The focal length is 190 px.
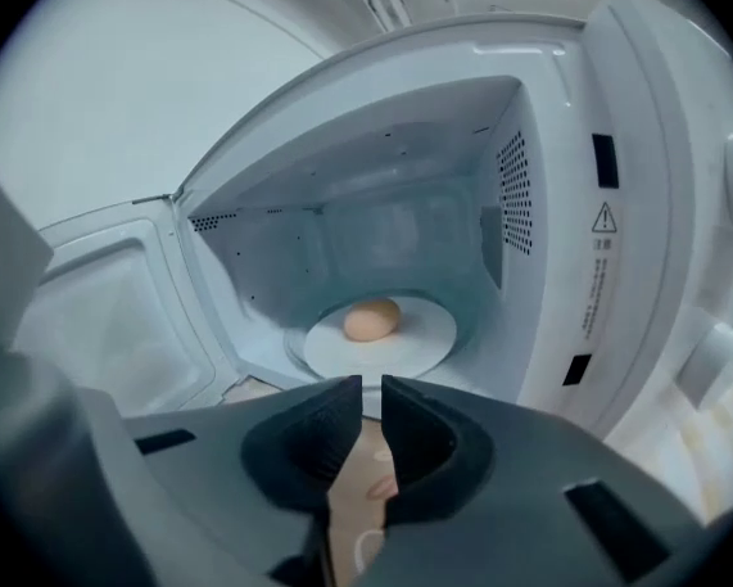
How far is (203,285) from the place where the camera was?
18.2 cm

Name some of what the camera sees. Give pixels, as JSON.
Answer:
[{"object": "white plate", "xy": [417, 344]}]

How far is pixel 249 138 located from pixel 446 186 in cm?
30.6

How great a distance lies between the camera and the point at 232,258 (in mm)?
220

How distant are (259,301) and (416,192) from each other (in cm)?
31.9

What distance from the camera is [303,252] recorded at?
361 millimetres

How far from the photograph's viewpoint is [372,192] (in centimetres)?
34.0

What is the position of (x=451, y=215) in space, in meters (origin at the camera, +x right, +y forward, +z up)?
(0.151, 0.312, 0.139)

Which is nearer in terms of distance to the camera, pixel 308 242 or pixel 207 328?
pixel 207 328

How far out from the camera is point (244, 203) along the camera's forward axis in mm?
197

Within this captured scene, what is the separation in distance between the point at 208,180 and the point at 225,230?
0.096m

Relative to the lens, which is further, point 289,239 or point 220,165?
point 289,239

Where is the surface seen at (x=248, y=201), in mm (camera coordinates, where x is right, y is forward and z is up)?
(-139, 193, 106)

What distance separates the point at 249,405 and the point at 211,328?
0.624ft

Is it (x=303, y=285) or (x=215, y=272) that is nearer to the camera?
(x=215, y=272)

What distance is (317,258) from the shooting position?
0.395 metres

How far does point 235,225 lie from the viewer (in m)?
0.219

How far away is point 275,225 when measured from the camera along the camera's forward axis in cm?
29.2
